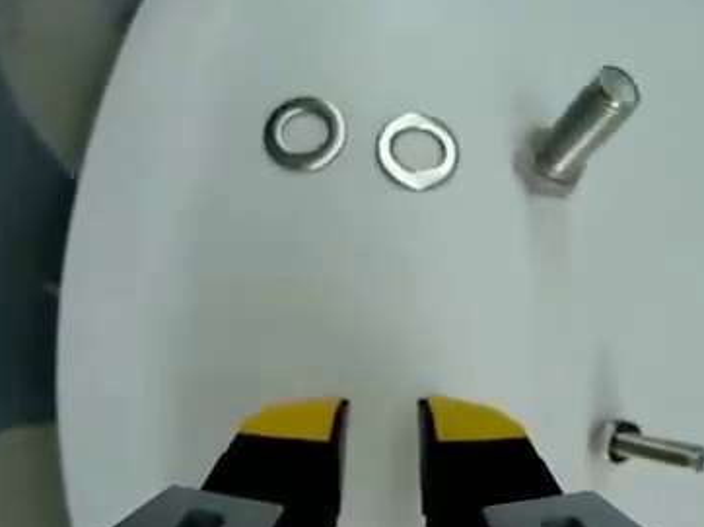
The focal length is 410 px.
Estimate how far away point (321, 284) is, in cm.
15.4
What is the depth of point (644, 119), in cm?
18.8
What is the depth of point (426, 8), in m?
0.20
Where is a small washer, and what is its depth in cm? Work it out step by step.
Location: (424, 179)
Edge pixels: (390, 123), (446, 180)
Apparent size = sqrt((446 - 390)^2 + (180 - 123)^2) = 80 px
Real size: about 3.5 cm
Depth = focal length * real size / apparent size = 410 * 3.5 / 80 = 17.9 cm
